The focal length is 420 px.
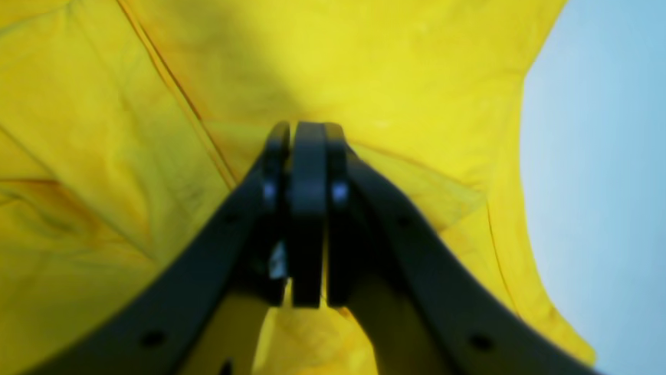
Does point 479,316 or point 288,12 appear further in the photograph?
point 288,12

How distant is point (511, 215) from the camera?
19.3 cm

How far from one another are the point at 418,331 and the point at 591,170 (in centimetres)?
17.2

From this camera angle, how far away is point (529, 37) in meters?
0.195

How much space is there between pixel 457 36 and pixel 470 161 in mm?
58

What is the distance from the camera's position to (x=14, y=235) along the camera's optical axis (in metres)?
0.170

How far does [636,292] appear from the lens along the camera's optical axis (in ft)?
0.649

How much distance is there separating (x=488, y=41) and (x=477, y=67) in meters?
0.014

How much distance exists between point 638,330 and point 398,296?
0.189m

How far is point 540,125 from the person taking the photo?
196 millimetres

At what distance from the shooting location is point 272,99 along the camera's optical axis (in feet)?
0.583

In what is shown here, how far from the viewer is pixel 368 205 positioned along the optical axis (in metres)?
0.089

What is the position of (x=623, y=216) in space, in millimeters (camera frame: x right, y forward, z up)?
(133, 197, -13)

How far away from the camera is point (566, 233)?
0.648 ft

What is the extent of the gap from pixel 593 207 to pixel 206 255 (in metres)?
0.188

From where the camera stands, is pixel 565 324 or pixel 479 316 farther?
pixel 565 324

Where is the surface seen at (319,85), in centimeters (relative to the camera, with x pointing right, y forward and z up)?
(-0.6, 17.7, 4.3)

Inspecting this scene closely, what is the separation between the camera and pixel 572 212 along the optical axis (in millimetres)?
197

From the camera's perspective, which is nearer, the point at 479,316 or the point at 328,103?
the point at 479,316

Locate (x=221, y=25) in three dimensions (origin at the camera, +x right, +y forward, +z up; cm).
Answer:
(-4.7, 17.6, 6.8)
